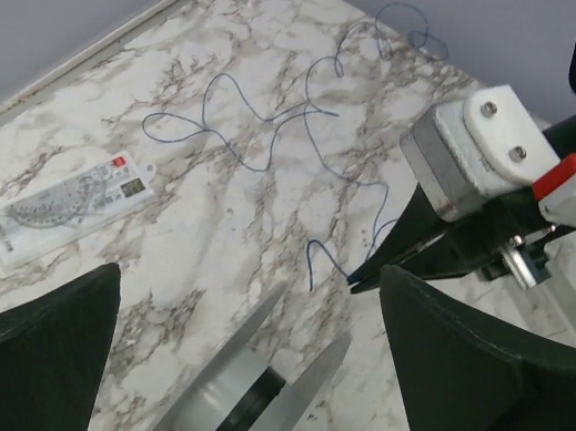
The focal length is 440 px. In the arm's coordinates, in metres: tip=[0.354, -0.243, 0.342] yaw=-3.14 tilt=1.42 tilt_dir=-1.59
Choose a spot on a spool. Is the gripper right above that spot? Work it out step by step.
Spool: pixel (236, 411)
Where the gripper would land: (221, 380)
Error right in the image ≈ 0.012 m
Error up in the image ≈ -0.020 m
Image right, in the arm's axes = (cos(yaw), sin(yaw)) = (cos(-3.14), sin(-3.14)) = (-1.000, -0.002)
Image up, in the arm's axes = (-sin(yaw), cos(yaw)) = (0.002, -1.000)
Move = error right × image right + error up × image up = 0.012 × (-1.000, -0.002) + (-0.020) × (0.002, -1.000) = (-0.012, 0.020) m
Goal = tip + move = (0.354, -0.243) + (-0.012, 0.020) = (0.342, -0.223) m
Distance to move = √((-0.012)² + 0.020²) = 0.023 m
Lined up (within 0.02 m)? 0.023 ≥ 0.02, so no
